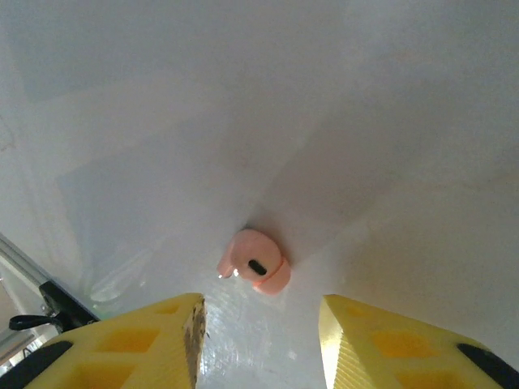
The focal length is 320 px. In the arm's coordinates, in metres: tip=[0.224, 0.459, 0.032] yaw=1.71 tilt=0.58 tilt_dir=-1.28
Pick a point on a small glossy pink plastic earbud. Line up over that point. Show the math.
Small glossy pink plastic earbud: pixel (253, 255)
Spot straight below the gripper: (275, 291)
Error right in the image ≈ -0.006 m
Error up in the image ≈ 0.013 m
Image right, in the arm's axes = (cos(yaw), sin(yaw)) = (cos(1.71), sin(1.71)) = (-0.139, 0.990)
Image up, in the arm's axes = (-sin(yaw), cos(yaw)) = (-0.990, -0.139)
Move = error right × image right + error up × image up = -0.006 × (-0.139, 0.990) + 0.013 × (-0.990, -0.139) = (-0.012, -0.008) m
New position = tip + move = (0.224, 0.459) + (-0.012, -0.008) = (0.212, 0.451) m
Distance to move = √((-0.012)² + (-0.008)²) = 0.014 m
Lined up before the move (within 0.02 m)? 0.014 < 0.02, so yes
